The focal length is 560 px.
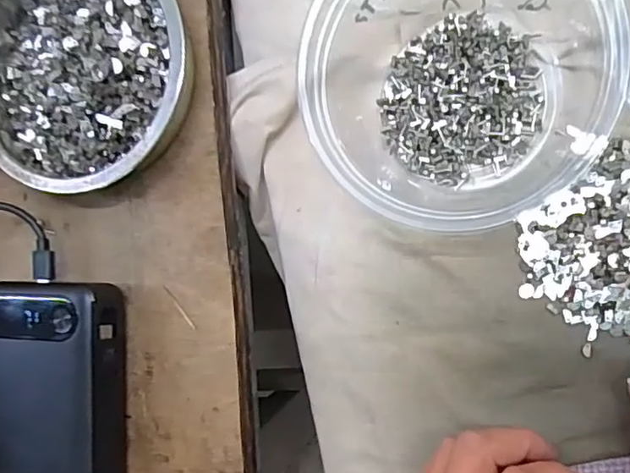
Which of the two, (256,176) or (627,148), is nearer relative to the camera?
(627,148)

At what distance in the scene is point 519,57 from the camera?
274 mm

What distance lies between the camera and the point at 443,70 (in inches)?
11.19

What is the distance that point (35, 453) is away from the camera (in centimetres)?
30.1

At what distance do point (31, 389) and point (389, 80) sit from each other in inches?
9.59

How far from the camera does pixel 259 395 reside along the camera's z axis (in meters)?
0.359

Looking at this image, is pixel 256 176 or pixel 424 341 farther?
pixel 256 176

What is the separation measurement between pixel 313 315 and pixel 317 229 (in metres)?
0.047

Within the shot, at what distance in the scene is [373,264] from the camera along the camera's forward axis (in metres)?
0.291

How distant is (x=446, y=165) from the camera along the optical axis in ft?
0.928

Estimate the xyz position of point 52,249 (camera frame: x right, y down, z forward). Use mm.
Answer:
(-137, 9, 324)

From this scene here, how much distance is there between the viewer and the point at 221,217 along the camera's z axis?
0.962 ft

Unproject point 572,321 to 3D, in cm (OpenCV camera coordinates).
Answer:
(12.5, 4.1, 25.1)

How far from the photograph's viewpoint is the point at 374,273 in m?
0.291

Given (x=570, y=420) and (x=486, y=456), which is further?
(x=570, y=420)

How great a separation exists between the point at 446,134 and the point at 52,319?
21.8 cm

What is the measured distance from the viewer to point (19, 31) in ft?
1.105

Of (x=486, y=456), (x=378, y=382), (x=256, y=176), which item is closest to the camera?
(x=486, y=456)

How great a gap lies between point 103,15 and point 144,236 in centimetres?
10.6

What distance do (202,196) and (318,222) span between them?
0.061 metres

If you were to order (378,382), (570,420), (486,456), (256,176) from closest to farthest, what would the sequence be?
(486,456), (570,420), (378,382), (256,176)

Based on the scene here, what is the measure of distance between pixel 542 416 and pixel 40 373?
0.834 ft

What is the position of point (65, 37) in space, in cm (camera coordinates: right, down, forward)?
(-11.3, -9.1, 29.2)
